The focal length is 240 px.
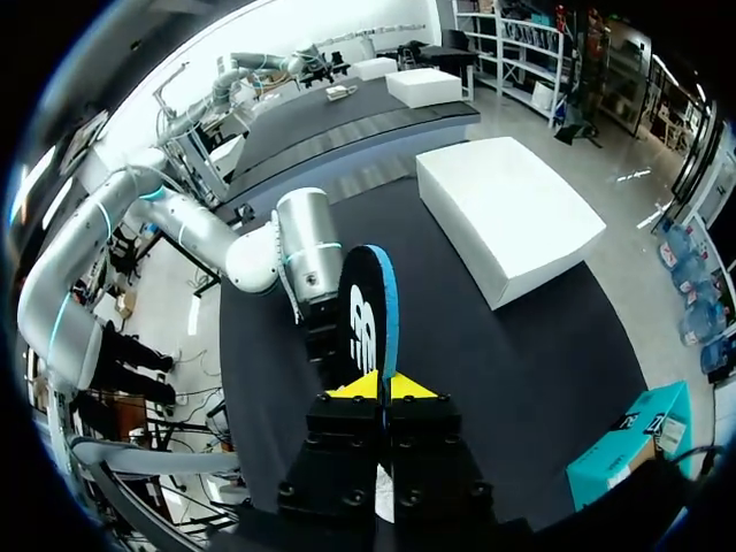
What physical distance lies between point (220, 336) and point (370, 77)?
2.081 metres

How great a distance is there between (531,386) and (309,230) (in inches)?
19.41

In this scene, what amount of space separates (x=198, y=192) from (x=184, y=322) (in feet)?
3.767

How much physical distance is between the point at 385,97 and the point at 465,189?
1157mm

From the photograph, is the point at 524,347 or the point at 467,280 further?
the point at 467,280

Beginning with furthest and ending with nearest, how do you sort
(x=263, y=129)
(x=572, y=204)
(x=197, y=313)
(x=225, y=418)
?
(x=197, y=313) → (x=263, y=129) → (x=225, y=418) → (x=572, y=204)

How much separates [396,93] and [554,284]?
1.285m

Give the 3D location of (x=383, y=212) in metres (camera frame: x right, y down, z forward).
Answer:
(-0.005, -0.194, 0.643)

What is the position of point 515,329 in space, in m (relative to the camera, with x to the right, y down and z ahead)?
(0.264, 0.094, 0.433)

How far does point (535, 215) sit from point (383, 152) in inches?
31.70

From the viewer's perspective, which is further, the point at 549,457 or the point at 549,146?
the point at 549,146

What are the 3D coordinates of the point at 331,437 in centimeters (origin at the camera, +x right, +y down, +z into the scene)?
(-2.0, 5.7, 7.5)

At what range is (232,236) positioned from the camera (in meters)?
0.410

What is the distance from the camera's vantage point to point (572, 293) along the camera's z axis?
0.435m

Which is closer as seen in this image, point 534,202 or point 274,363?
point 534,202

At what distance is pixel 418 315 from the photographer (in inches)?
19.26

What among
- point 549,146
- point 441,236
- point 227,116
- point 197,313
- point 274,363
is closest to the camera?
point 274,363

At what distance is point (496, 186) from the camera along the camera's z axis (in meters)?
0.436

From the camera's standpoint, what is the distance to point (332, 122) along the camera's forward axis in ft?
3.443

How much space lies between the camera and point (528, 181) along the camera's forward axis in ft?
1.414

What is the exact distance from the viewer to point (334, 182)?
76.2 centimetres

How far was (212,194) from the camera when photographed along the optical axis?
152.6 centimetres

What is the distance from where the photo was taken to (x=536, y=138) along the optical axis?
6.431ft
